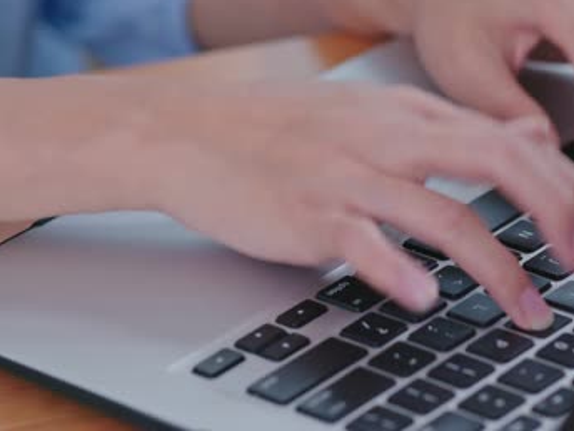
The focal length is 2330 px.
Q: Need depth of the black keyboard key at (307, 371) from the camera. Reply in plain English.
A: Measured from the camera, the black keyboard key at (307, 371) is 0.678 meters away.
